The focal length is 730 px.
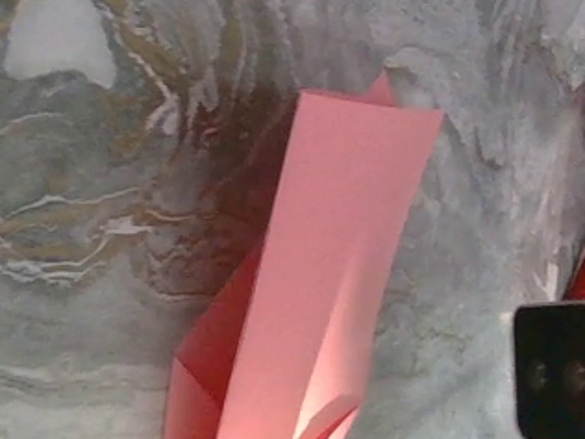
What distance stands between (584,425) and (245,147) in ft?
0.386

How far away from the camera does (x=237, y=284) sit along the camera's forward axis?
0.551ft

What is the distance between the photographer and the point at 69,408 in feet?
0.446

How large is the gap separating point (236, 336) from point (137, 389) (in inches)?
1.01

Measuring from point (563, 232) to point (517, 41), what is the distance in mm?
166

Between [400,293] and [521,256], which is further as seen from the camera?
[521,256]

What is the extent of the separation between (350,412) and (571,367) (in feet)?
0.232

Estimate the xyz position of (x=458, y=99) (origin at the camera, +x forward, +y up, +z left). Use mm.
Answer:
(254, 42, -58)

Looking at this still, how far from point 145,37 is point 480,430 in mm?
299

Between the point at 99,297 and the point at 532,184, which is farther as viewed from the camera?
the point at 532,184

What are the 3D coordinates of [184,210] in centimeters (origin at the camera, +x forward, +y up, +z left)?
(15.1, 0.2, 2.2)

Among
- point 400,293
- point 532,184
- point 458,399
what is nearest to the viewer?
point 400,293

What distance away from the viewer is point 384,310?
0.240 metres

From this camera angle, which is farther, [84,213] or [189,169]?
[189,169]

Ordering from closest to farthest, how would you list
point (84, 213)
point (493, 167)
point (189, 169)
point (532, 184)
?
point (84, 213) → point (189, 169) → point (493, 167) → point (532, 184)

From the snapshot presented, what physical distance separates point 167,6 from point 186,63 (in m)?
0.012

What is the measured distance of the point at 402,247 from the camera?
0.241 meters

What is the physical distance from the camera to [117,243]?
0.137 metres

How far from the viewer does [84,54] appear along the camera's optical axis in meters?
0.122

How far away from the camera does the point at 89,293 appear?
0.440ft

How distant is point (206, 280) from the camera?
16.1 cm

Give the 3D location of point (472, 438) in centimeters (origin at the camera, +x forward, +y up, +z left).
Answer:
(35.7, -10.9, -9.0)

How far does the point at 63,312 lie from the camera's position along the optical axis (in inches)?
5.12
